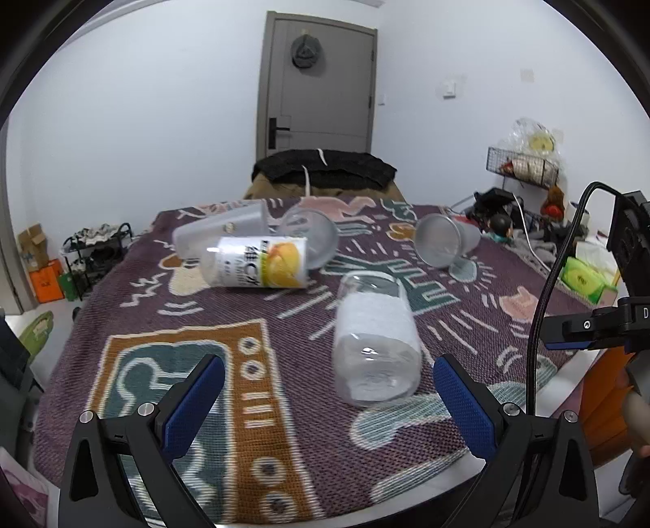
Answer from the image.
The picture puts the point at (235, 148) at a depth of 148.8 cm.
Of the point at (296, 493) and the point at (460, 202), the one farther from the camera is the point at (460, 202).
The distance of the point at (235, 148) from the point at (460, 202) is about 147.3 cm.
